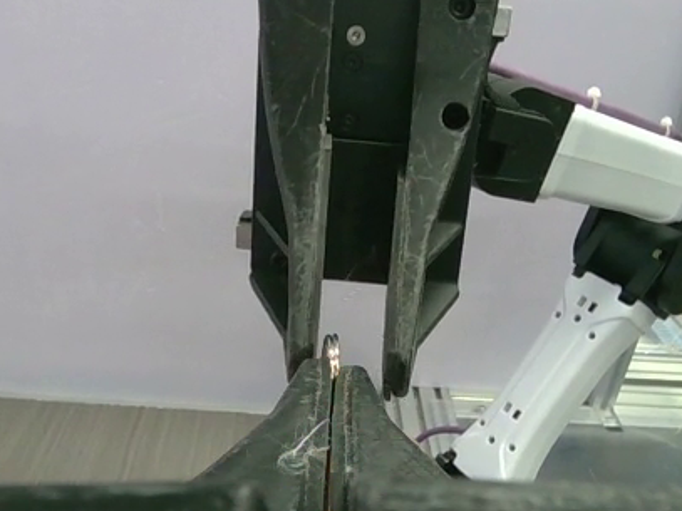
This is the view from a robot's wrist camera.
1. I'm trying to figure out if the spot at pixel (188,423) or the spot at pixel (562,171) is closer to the camera. Which?
The spot at pixel (562,171)
2. What's the camera's distance to the spot at pixel (382,206)? No need to be exact.
224 millimeters
3. Which of the spot at pixel (327,295) and the spot at pixel (421,96) is at the front, depth-wise?
The spot at pixel (421,96)
4. Is distance camera to the spot at pixel (118,41) smaller than 500 millimeters? (yes/no)
No
5. I want to know how far the spot at pixel (364,181) is from the camera. No need to be exact.
221 millimeters
